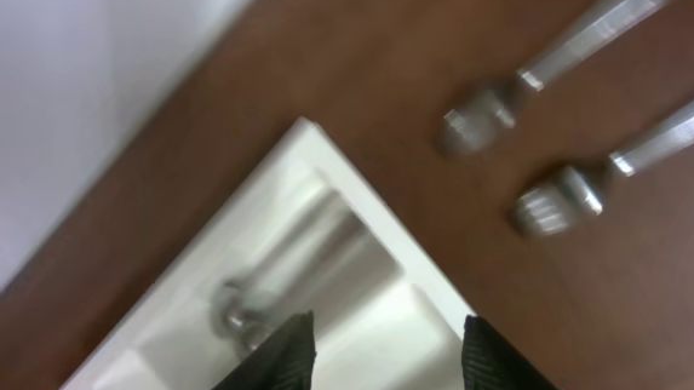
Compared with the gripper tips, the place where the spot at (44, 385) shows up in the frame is lower.
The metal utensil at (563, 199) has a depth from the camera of 0.257 m.
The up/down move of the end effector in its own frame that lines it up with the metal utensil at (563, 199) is 0.041 m down.
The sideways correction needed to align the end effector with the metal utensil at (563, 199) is 0.117 m to the right.
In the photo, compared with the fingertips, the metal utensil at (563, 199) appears higher.
